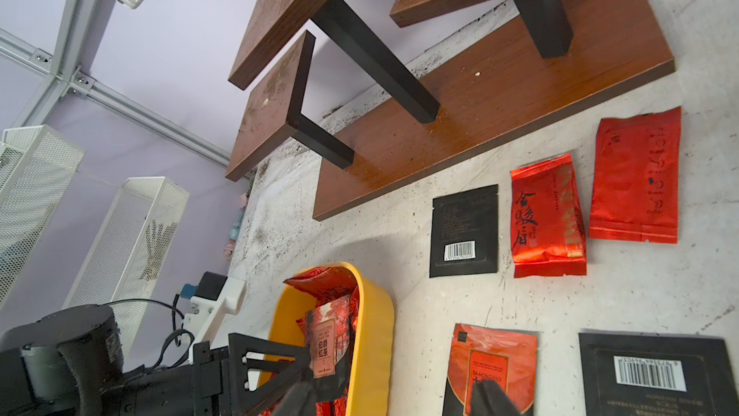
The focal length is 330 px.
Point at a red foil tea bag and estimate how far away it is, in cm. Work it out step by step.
Pixel: (549, 244)
Endpoints: (544, 161), (550, 276)
Span in the image = √((550 − 544)² + (276 − 161)²) = 115 px
Actual span ≈ 10.3 cm
Distance = focal length × actual span ÷ span in the image = 330 × 10.3 ÷ 115 = 29.6 cm
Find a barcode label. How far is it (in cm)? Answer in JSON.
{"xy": [658, 374], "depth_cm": 21.2}
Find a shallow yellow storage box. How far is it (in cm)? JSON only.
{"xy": [368, 393], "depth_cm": 30.8}
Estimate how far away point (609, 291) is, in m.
0.25
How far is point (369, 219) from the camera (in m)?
0.47
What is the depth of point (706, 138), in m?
0.24
